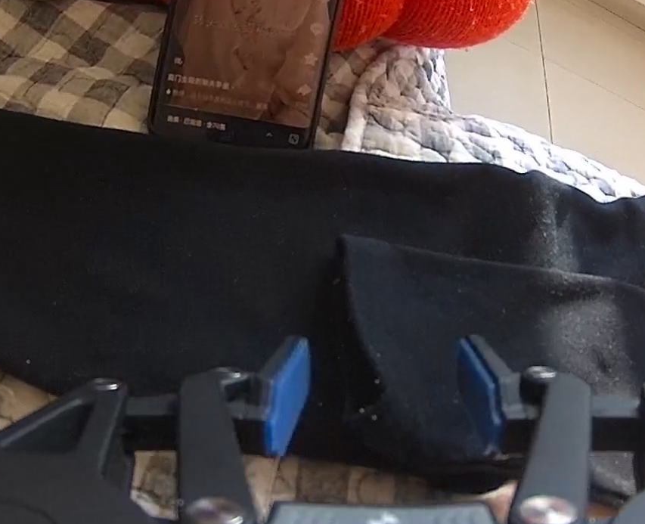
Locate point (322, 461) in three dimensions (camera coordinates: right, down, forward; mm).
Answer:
(-1, 61, 165)

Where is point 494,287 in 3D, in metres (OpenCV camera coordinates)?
(0.065, 0.010, 0.208)

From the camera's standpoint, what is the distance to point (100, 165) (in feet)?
0.700

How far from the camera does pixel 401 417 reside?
0.158 metres

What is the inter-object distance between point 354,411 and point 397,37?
0.746 ft

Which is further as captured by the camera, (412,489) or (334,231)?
(334,231)

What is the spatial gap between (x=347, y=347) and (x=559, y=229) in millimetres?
129

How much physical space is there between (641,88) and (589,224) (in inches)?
57.65

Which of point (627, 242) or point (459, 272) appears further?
point (627, 242)

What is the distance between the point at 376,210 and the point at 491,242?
0.049 m

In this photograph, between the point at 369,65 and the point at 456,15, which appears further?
the point at 369,65

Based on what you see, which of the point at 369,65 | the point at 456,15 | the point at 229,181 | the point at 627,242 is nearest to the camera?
the point at 229,181

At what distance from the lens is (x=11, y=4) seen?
0.242 m

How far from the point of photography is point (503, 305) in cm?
20.6

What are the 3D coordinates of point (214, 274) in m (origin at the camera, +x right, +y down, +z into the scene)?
(-0.037, 0.005, 0.194)

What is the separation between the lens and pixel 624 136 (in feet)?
3.858

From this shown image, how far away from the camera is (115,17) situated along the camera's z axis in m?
0.263

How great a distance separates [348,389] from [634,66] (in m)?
1.747

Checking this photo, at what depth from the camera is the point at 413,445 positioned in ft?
0.514

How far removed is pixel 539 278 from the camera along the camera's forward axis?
0.213 m

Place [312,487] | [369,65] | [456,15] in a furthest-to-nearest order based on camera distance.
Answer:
[369,65]
[456,15]
[312,487]

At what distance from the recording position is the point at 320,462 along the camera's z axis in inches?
6.48

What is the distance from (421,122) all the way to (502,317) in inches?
4.44
